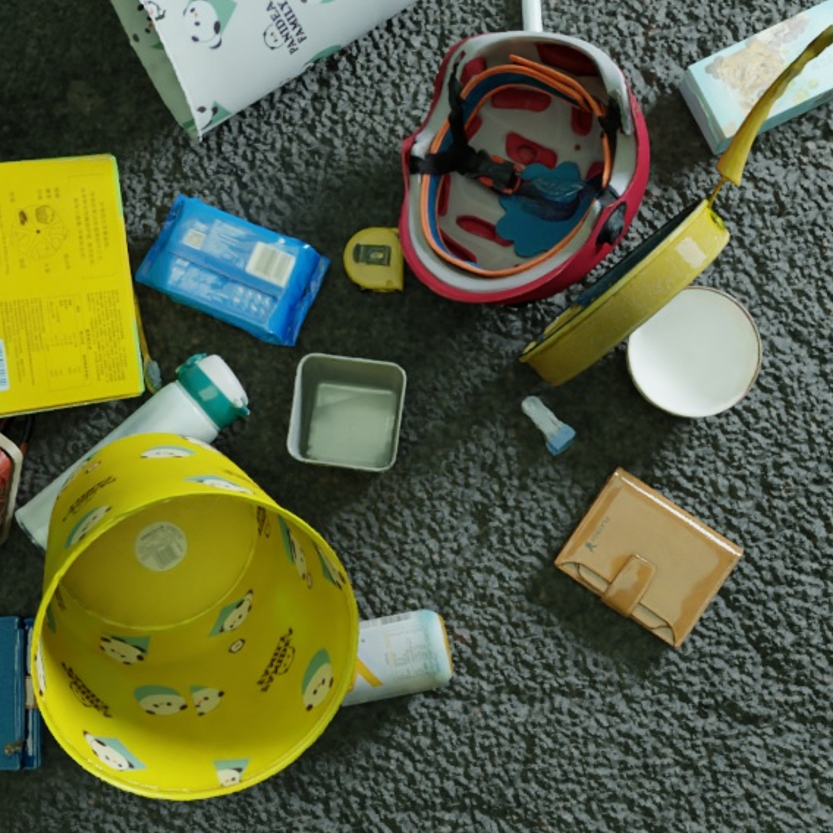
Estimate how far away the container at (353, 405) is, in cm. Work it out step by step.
Edge pixels: (356, 357), (342, 469)
Physical size across the view ≈ 9.6 cm
Size in pixels = √((356 − 342)² + (469 − 357)²) = 113 px
Focal length ≈ 1350 px
Distance from the camera = focal length × physical size ÷ size in pixels = 1350 × 9.6 ÷ 113 = 114.7 cm
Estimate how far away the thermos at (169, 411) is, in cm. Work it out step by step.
Edge pixels: (29, 536), (234, 373)
Physical size across the view ≈ 23.0 cm
Size in pixels = √((234 − 29)² + (536 − 373)²) = 262 px
Distance from the camera = focal length × physical size ÷ size in pixels = 1350 × 23.0 ÷ 262 = 118.5 cm
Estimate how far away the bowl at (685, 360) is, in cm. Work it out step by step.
Edge pixels: (626, 352), (761, 352)
Physical size across the view ≈ 11.8 cm
Size in pixels = 761 − 626 = 135 px
Distance from the camera = focal length × physical size ÷ size in pixels = 1350 × 11.8 ÷ 135 = 118.0 cm
